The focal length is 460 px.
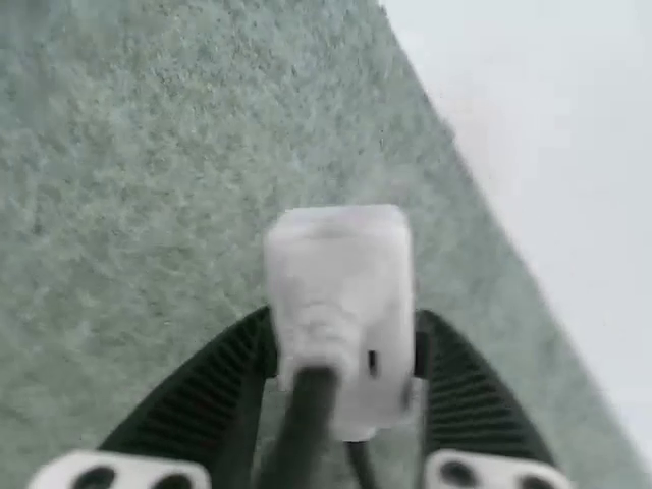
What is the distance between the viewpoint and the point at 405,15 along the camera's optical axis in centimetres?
23.9

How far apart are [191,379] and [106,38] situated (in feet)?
0.43

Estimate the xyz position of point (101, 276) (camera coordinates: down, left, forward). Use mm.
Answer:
(10, 76, 150)

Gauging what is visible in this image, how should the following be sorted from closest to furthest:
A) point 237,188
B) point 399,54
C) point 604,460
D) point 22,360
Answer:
point 22,360 < point 237,188 < point 399,54 < point 604,460

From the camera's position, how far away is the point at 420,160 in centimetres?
26.6

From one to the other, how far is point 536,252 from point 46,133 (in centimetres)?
25.6

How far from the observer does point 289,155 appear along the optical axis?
206mm

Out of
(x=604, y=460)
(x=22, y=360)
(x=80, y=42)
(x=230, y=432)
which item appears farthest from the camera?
(x=604, y=460)

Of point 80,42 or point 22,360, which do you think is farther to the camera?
point 80,42

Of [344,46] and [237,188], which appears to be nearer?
[237,188]

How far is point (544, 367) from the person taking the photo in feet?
1.04

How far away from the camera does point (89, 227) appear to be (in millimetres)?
150

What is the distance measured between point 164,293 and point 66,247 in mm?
34

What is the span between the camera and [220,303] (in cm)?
17.5

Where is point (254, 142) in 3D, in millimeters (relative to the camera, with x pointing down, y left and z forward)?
(-44, 35, 195)

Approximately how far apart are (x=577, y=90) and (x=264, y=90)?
5.68 inches

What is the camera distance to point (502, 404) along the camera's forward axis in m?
0.09

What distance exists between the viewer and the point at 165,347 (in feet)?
0.52

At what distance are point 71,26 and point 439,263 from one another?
7.96 inches

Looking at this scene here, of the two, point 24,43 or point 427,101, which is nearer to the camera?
point 24,43

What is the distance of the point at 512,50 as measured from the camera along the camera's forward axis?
0.22m

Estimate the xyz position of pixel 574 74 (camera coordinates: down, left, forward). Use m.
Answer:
(-0.078, -0.109, 0.211)

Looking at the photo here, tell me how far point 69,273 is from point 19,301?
0.050ft
